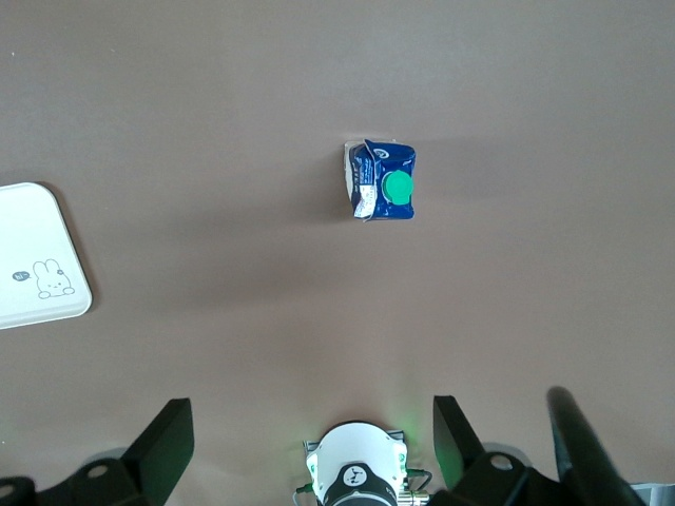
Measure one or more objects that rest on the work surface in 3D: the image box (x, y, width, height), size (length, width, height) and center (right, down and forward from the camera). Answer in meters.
1. blue milk carton: [345, 139, 71, 81], [0.078, 0.069, 0.204], [0.045, -0.103, 0.511] m

